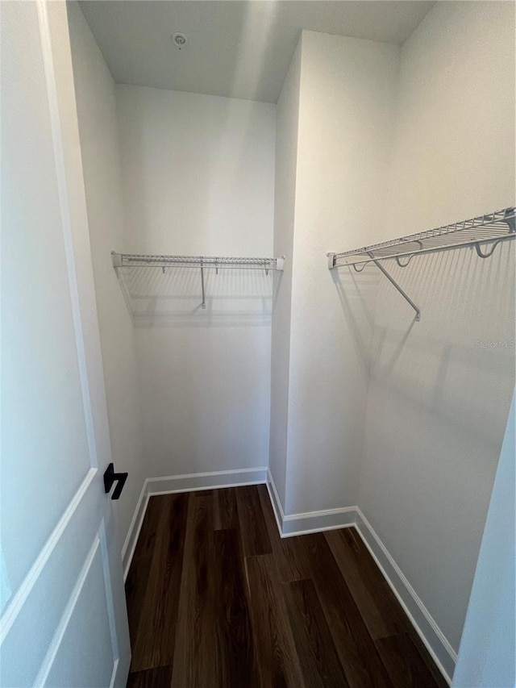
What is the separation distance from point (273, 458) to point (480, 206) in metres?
1.81

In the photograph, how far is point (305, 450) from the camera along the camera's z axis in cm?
164

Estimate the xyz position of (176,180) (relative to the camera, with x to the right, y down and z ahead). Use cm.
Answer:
(-49, -100, 167)

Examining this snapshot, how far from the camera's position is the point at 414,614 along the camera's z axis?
1.29m

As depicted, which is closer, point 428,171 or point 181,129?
point 428,171

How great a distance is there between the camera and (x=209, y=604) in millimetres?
1361

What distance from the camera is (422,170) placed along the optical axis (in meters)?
1.20

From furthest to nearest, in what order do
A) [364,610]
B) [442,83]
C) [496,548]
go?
1. [364,610]
2. [442,83]
3. [496,548]

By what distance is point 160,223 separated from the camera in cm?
169

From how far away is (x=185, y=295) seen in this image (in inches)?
70.6

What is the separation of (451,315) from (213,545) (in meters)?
1.79

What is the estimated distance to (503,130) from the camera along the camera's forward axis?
0.88 meters

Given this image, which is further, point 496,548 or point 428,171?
point 428,171

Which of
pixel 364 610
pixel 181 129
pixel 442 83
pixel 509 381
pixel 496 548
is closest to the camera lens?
pixel 496 548

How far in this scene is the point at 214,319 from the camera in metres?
1.86

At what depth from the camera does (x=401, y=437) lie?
1381 millimetres

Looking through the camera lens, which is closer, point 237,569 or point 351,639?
point 351,639

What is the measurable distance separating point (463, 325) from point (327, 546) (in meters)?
1.51

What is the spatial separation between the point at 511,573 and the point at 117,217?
6.25 feet

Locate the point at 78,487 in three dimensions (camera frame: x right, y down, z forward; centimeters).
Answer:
(-47, 38, 72)

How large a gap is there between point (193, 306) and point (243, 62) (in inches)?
51.5

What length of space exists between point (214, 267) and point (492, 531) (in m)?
1.69

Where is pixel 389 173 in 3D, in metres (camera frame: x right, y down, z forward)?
(0.68, -0.89, 1.42)
